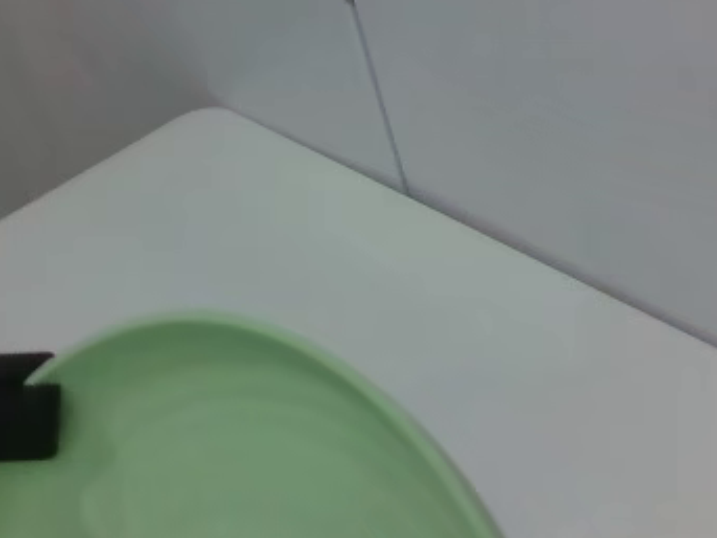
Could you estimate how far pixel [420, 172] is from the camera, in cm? 68.9 centimetres
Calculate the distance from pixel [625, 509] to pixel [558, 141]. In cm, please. 16.6 centimetres
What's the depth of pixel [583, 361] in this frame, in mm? 567 millimetres
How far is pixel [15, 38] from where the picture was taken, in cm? 112.4 centimetres
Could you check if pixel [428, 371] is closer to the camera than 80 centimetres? yep
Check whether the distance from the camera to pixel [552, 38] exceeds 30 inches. nope
